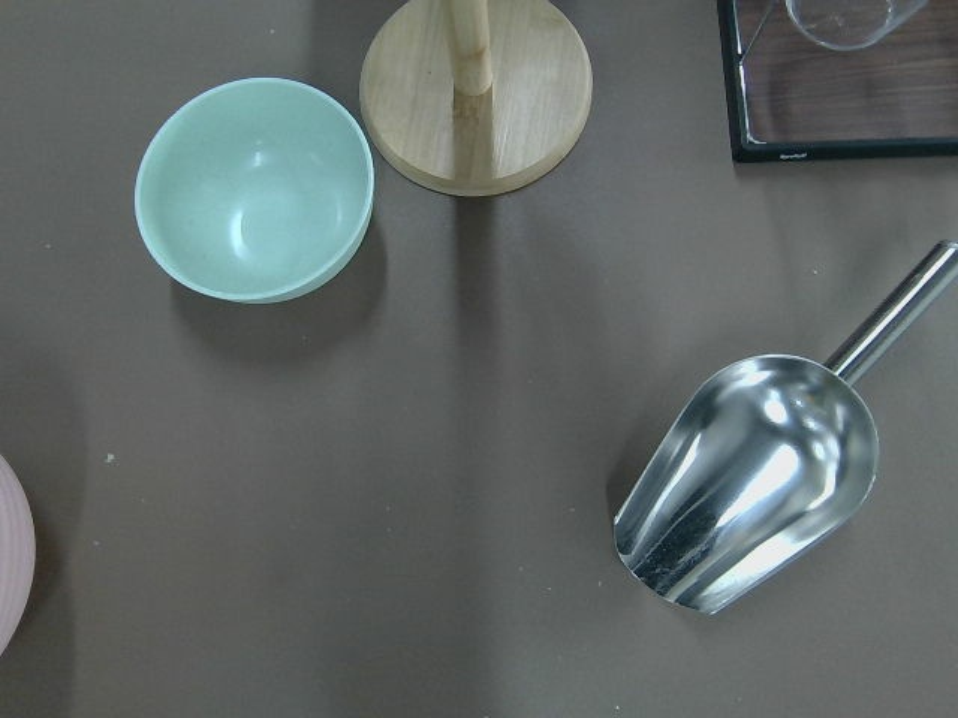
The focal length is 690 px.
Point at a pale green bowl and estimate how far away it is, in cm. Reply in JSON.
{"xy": [255, 187], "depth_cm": 42.9}
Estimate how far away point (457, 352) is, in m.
0.416
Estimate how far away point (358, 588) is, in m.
0.390
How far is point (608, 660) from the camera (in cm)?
37.5
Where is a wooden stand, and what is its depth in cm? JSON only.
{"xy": [475, 90], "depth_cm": 43.2}
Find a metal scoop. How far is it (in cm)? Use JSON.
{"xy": [747, 477], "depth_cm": 37.0}
